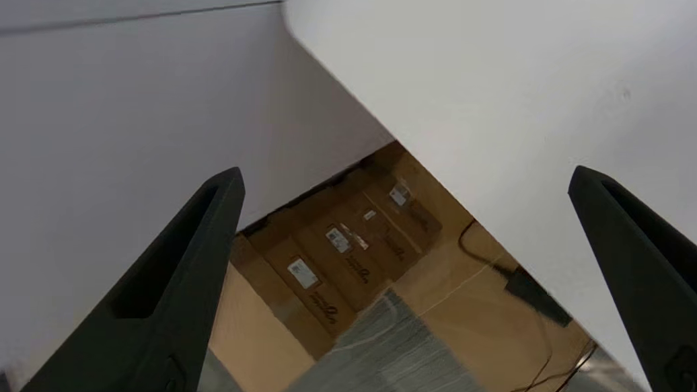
### Range to pixel x=46, y=261?
a) 81 cm b) 42 cm
b)

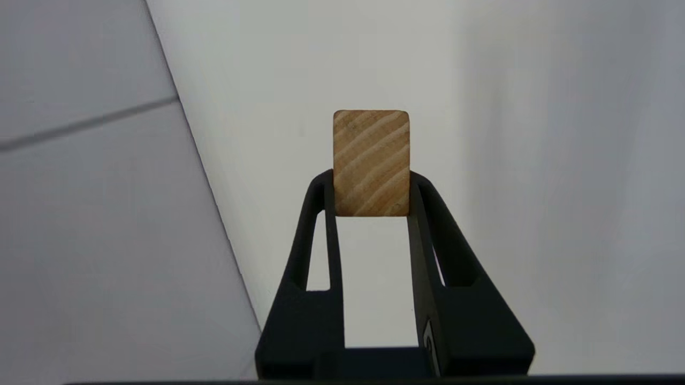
### Range to pixel x=314, y=49?
a) 7 cm b) 14 cm c) 31 cm
c)

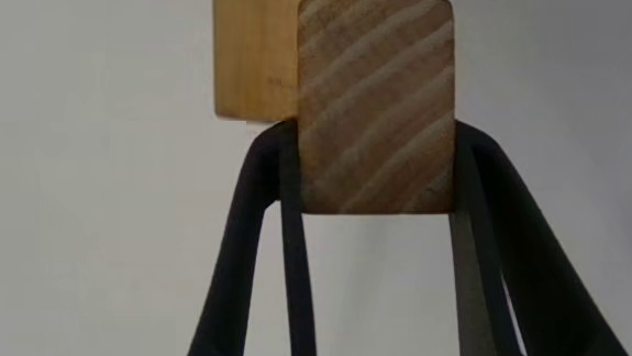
### Range to pixel x=318, y=53?
a) 11 cm b) 23 cm
a)

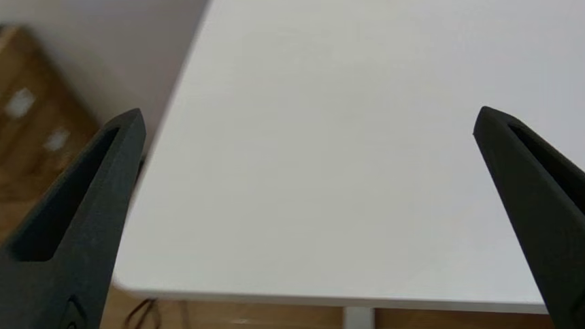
### Range to pixel x=450, y=5?
a) 23 cm b) 47 cm c) 11 cm
b)

